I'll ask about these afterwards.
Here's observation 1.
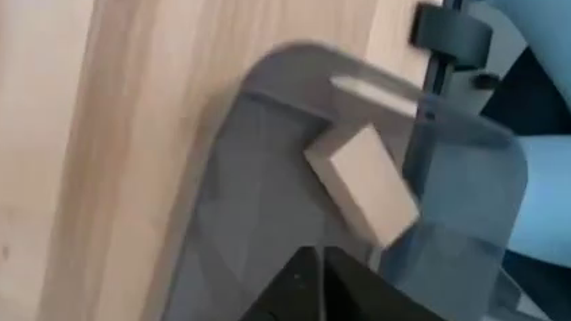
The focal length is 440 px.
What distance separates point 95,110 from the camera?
That's 19.6 centimetres.
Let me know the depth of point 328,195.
It's roughly 24.6 centimetres from the lens.
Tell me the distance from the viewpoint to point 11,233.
Close to 18.7 centimetres.
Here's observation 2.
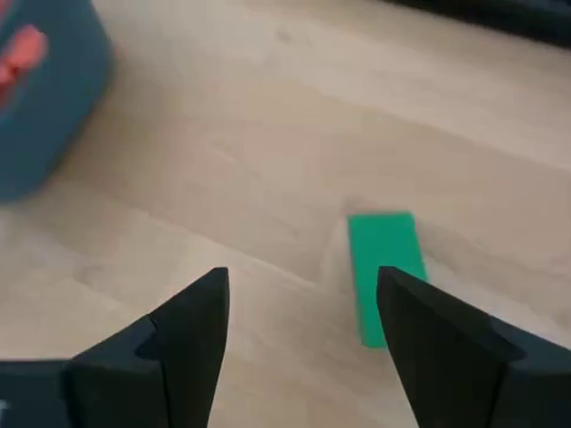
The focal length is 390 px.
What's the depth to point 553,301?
About 17.2 centimetres from the camera.
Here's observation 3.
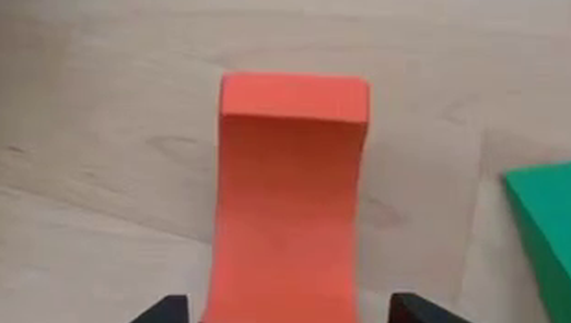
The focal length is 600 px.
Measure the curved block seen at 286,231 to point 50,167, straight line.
Somewhere around 6.0 centimetres.
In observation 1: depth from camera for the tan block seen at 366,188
Approximately 21.9 centimetres.
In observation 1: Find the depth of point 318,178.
23.9 centimetres from the camera.
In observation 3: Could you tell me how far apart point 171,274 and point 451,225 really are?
Estimated: 6.4 centimetres.
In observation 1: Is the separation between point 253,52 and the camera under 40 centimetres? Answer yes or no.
yes
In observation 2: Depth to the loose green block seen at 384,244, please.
Looks like 17.5 centimetres.
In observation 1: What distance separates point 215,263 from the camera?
About 22.5 centimetres from the camera.
